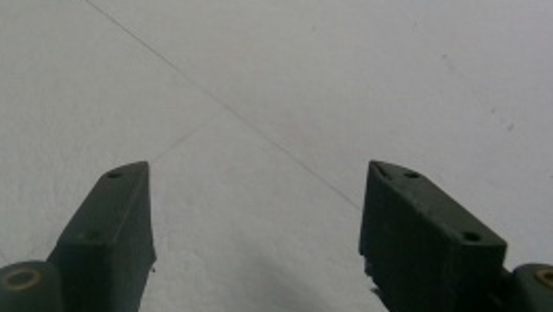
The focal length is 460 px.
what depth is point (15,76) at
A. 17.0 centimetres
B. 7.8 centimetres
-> A
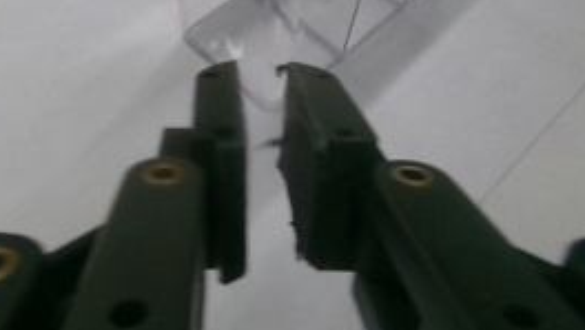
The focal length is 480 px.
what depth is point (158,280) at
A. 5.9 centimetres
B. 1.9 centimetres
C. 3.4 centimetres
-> A
